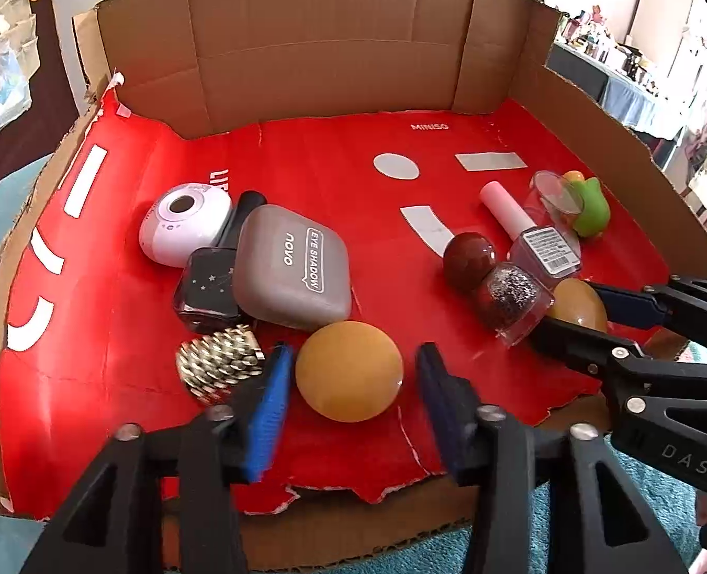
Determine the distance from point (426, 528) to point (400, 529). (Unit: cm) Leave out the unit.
0.7
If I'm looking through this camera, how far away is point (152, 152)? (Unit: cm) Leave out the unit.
17.6
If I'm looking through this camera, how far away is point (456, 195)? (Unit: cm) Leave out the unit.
19.8
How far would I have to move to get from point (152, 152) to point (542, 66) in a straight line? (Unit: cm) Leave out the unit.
32.7
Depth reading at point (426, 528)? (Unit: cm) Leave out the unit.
6.7
